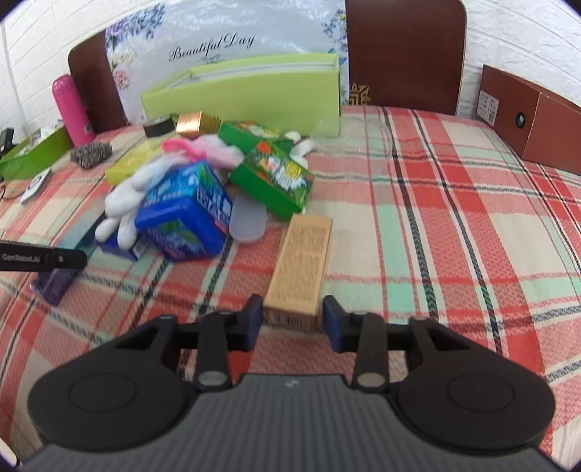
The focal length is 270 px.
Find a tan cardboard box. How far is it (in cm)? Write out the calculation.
Pixel: (301, 261)
Endpoints: (273, 269), (324, 275)
Span in pixels = sqrt((324 - 273)^2 + (275 - 269)^2) = 51 px
True span: about 3.1 cm
Depth = focal length * true span / span in pixels = 270 * 3.1 / 51 = 16.4 cm
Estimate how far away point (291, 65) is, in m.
0.393
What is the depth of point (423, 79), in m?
0.372
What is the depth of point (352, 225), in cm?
22.4
